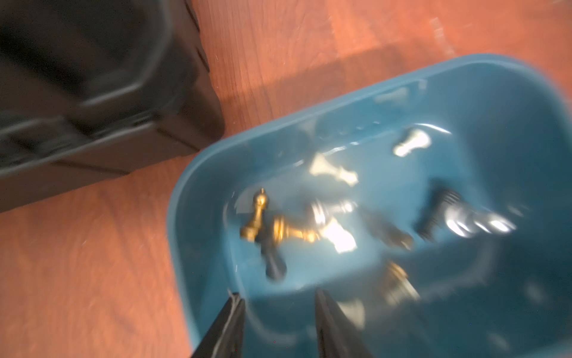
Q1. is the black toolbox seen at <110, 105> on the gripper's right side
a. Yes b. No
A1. b

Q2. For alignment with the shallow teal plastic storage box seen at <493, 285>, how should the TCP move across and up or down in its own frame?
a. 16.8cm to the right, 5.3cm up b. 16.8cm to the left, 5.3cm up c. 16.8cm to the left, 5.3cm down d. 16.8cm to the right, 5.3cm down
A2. d

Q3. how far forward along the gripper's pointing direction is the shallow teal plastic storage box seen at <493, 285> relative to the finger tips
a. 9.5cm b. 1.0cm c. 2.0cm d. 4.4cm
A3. d

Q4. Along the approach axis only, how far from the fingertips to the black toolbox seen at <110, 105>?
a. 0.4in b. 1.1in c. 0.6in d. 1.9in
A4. b

